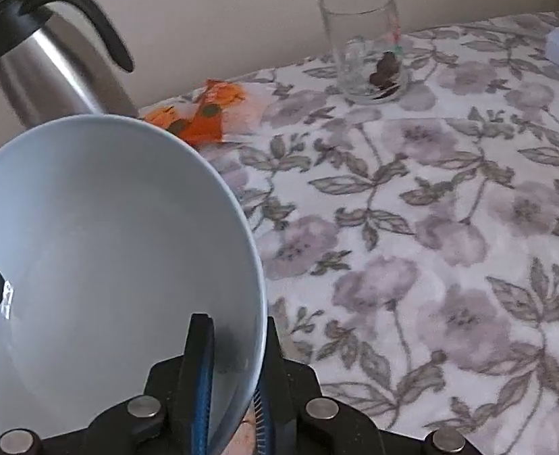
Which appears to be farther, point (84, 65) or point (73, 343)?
point (84, 65)

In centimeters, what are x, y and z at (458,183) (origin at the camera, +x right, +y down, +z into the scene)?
(16.1, -3.8, 34.5)

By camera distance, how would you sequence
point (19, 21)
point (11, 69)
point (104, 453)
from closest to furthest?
point (104, 453) < point (19, 21) < point (11, 69)

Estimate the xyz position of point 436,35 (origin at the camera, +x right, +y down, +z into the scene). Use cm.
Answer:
(21.6, -25.0, 48.2)

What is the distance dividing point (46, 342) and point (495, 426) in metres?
0.270

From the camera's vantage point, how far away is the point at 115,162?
4.89 inches

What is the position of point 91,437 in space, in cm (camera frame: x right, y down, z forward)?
(-3.4, 3.9, 6.4)

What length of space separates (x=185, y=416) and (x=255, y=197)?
1.101 feet

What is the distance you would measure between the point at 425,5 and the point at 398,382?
489 mm

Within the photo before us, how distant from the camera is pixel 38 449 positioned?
2.34 inches

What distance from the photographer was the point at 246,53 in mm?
544

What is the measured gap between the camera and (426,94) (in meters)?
0.421

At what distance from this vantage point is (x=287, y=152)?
424 millimetres

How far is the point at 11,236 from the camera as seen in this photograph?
0.420 ft

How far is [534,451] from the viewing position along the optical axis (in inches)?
8.25

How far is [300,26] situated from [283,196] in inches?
10.83

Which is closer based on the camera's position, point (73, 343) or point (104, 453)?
point (104, 453)

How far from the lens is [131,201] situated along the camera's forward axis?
0.131m

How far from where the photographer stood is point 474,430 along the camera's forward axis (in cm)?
23.3

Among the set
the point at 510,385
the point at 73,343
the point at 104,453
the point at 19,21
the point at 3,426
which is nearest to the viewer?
the point at 104,453

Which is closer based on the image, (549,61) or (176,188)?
(176,188)

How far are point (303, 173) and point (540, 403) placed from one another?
11.62 inches

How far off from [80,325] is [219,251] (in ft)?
0.217
